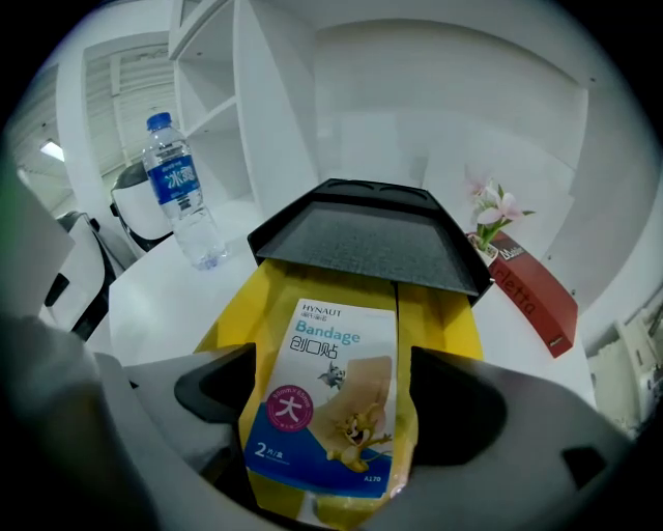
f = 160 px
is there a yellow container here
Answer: Yes.
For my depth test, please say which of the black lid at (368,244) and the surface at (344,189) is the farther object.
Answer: The surface at (344,189) is the more distant one.
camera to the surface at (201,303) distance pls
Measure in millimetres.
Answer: Roughly 168 mm from the viewpoint.
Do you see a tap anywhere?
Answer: No.
